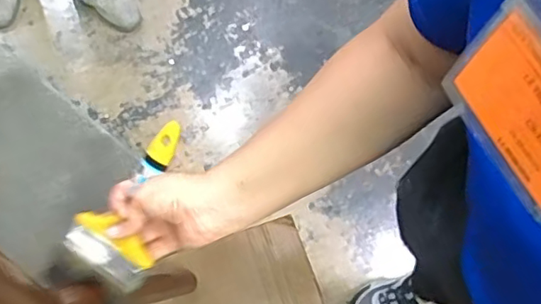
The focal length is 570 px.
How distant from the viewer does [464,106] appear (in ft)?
1.04

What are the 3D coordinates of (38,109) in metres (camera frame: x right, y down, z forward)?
(-0.449, -0.083, 1.068)

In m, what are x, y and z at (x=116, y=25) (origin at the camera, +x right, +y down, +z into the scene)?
(-0.440, -0.361, 1.595)

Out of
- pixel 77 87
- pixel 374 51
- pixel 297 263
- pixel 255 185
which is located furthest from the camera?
pixel 77 87

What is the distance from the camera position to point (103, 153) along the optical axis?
1.06 m

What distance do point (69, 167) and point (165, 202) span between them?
1.909ft

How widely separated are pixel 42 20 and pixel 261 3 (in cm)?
62.8

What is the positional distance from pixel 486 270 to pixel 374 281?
1030 mm

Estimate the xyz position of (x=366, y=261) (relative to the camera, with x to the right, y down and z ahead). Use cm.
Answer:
(23.2, 26.8, 138.9)

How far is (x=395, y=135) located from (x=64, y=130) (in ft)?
2.51

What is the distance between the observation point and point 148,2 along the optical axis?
64.11 inches

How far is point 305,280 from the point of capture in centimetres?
99.9

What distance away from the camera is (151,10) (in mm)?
1629

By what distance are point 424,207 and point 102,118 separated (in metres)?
1.16

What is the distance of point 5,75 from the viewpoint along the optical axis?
1085 mm

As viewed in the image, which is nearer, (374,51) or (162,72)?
(374,51)

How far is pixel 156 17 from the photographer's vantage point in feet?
5.35

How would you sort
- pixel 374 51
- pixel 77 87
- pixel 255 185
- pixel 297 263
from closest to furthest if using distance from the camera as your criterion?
pixel 374 51
pixel 255 185
pixel 297 263
pixel 77 87

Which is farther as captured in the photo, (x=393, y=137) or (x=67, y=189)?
(x=67, y=189)

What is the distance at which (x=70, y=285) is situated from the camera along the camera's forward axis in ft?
1.88

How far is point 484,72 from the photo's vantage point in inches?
11.78

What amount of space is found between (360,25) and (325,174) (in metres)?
1.19

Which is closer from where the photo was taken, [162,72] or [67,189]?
[67,189]
